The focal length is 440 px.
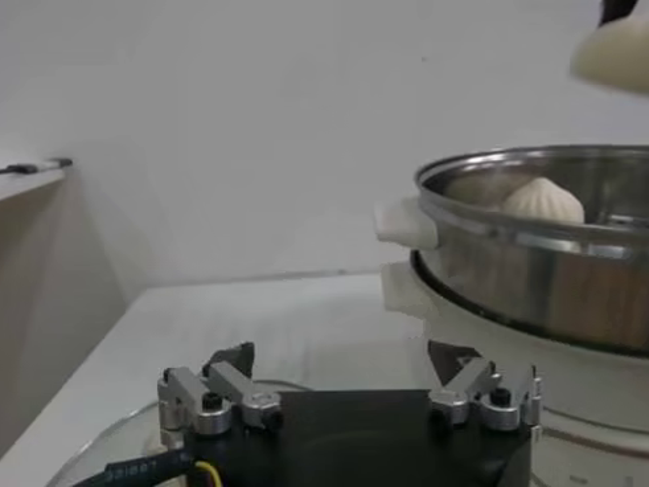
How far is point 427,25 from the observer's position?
1.967 ft

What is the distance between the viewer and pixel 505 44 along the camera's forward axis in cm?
60.8

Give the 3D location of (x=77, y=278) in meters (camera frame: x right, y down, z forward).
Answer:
(-0.418, 0.059, 0.723)

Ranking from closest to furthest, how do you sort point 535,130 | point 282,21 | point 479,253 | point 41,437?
point 479,253, point 41,437, point 282,21, point 535,130

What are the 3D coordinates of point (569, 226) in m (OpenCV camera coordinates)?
(0.131, -0.009, 0.232)

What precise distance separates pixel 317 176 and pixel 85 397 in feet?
1.387

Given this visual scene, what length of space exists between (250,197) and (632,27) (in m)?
0.513

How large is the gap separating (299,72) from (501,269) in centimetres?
46.2

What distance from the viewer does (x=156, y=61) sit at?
0.617 meters

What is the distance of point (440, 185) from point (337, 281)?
0.316 metres

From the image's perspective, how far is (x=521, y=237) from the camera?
0.825 ft

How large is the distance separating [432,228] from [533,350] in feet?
0.344

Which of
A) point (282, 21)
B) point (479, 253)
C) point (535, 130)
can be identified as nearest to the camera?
point (479, 253)

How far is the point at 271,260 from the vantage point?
2.351ft

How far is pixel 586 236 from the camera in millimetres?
229

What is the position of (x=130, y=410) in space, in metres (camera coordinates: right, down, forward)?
(-0.201, 0.172, 0.441)

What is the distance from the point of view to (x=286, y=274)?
724 millimetres

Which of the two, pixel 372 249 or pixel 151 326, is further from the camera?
pixel 372 249

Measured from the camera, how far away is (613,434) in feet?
0.854

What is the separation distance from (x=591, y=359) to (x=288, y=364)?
0.326 metres

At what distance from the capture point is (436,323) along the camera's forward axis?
1.111 ft

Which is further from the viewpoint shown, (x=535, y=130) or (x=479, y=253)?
(x=535, y=130)

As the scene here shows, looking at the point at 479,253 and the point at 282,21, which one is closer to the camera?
the point at 479,253
